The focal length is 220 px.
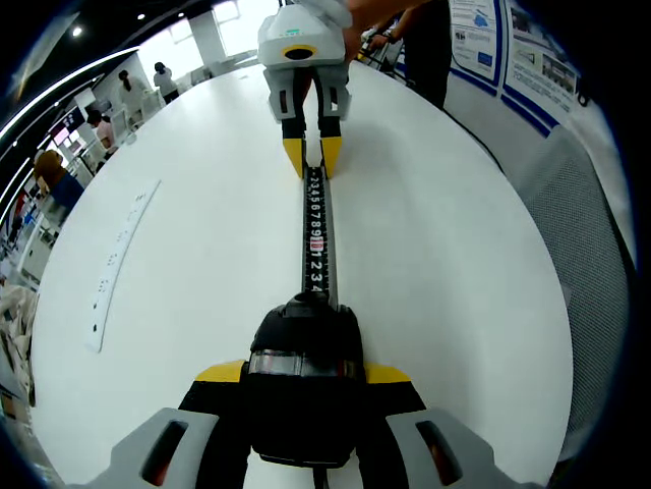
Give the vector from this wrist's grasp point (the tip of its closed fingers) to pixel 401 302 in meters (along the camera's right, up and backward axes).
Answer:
(0.064, 0.025, -0.038)

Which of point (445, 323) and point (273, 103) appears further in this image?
point (273, 103)

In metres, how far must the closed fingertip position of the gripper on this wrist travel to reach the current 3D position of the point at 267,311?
0.063

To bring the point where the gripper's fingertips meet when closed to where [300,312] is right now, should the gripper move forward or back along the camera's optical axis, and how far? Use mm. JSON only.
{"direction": "back", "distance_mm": 32}

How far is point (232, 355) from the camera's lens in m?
0.145

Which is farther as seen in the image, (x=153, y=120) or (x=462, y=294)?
(x=153, y=120)

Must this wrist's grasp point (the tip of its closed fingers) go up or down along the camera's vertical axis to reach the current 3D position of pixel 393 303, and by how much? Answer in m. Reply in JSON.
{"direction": "up", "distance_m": 0.024}

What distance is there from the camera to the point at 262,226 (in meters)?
0.205

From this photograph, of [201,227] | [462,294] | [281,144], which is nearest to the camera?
[462,294]

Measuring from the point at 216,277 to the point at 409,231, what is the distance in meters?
0.181

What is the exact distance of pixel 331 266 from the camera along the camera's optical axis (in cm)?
16.8

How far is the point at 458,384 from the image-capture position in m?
0.113

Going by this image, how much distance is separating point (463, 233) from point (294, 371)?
0.200 metres

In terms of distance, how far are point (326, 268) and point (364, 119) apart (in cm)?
29.8

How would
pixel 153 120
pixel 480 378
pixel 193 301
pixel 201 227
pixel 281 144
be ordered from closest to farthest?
pixel 480 378
pixel 193 301
pixel 201 227
pixel 281 144
pixel 153 120

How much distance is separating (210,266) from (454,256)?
226 millimetres

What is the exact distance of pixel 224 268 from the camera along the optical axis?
0.185 metres

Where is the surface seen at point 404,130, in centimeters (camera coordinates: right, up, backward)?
(14.9, 20.6, -28.5)

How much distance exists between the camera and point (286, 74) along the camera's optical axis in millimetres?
160

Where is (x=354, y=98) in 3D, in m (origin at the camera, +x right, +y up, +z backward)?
(0.093, 0.355, -0.381)

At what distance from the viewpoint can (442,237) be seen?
0.178 metres

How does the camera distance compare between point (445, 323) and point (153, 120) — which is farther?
point (153, 120)

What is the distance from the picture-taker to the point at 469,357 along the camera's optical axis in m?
0.122

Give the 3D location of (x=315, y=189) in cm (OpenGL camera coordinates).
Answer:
(0.3, 6.8, -21.0)

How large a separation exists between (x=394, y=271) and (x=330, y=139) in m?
0.143

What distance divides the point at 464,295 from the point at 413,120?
0.330 m

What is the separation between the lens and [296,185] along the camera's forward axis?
0.231 meters
